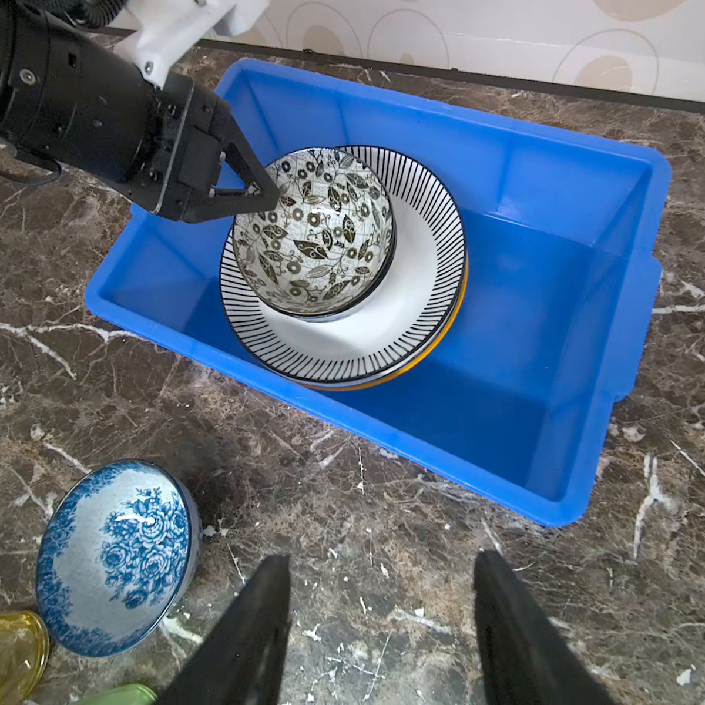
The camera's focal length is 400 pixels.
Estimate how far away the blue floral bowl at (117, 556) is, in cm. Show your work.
True span ≈ 10.8 cm
Edges: (56, 510), (171, 606)
Span in pixels = √((171 − 56)² + (606 − 510)²) = 150 px
Depth = focal length × true span / span in pixels = 400 × 10.8 / 150 = 28.8 cm
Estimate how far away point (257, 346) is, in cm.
30.6
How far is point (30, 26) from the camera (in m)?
0.16
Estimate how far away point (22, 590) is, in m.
0.33
